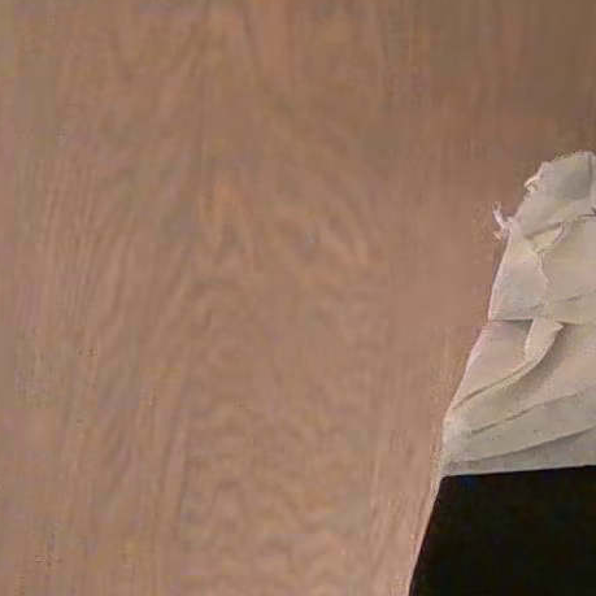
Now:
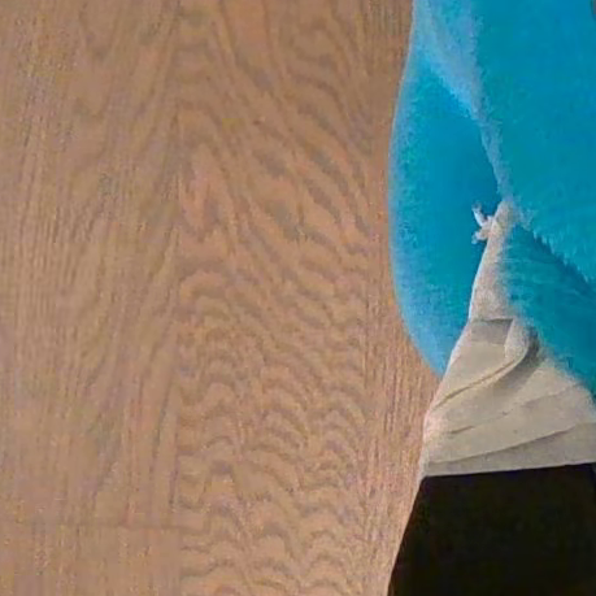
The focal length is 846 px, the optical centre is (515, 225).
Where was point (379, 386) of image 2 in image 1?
[386, 408]
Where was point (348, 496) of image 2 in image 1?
[352, 514]
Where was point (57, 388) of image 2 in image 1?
[72, 400]
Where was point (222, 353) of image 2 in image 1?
[234, 371]
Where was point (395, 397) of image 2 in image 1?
[401, 420]
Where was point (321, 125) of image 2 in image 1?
[339, 153]
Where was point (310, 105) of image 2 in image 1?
[330, 133]
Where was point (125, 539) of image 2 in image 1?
[132, 550]
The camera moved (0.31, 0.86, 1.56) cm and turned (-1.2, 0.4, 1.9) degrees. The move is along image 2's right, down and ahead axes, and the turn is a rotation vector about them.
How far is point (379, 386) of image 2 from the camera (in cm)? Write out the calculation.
Same point in image 1: (386, 408)
Lens distortion: small
Without the rotation = (386, 408) rotated by (1.2, -0.4, -1.9) degrees = (386, 394)
Parallax in y = 394 - 386 = 8 px, too small to triangulate
Estimated depth: about 57.6 cm
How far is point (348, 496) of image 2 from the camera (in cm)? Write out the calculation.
Same point in image 1: (352, 514)
Lens distortion: small
Without the rotation = (352, 514) rotated by (1.2, -0.4, -1.9) degrees = (356, 500)
Parallax in x = 356 - 348 = 8 px, too small to triangulate
Estimated depth: about 58.5 cm
